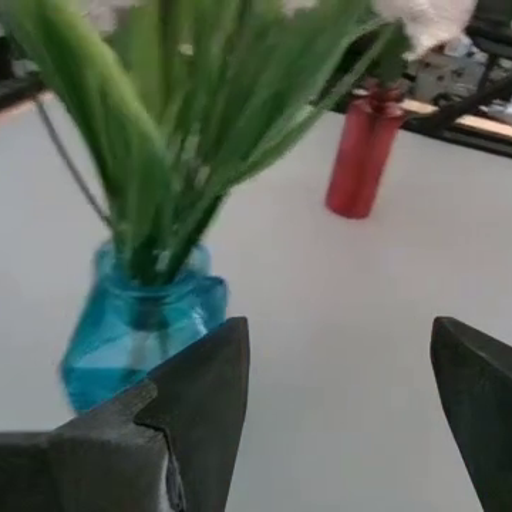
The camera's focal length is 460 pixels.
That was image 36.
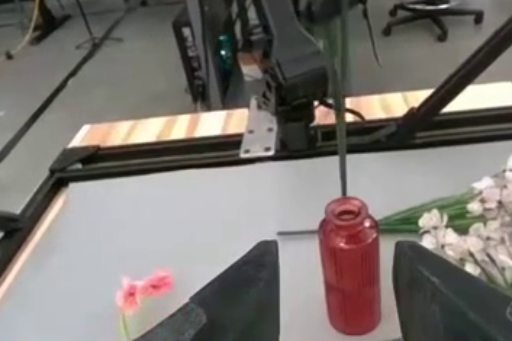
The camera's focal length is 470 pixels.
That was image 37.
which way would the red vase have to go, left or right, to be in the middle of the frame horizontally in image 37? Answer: left
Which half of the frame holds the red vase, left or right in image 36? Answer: right
